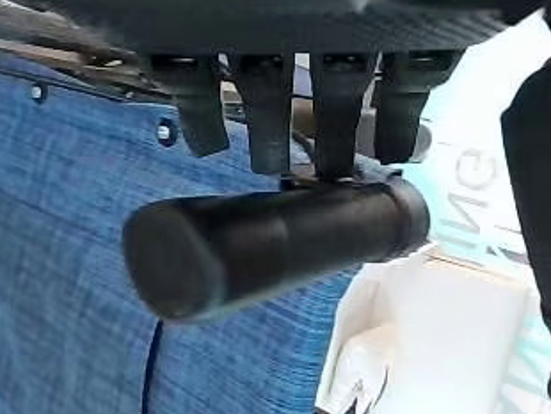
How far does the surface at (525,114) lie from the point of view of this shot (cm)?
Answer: 6.7
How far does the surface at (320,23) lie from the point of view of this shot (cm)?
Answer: 7.9
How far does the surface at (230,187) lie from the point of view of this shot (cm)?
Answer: 34.2
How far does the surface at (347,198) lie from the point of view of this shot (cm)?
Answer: 12.9
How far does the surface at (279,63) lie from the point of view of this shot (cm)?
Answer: 11.8
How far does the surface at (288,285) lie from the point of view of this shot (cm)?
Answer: 11.7
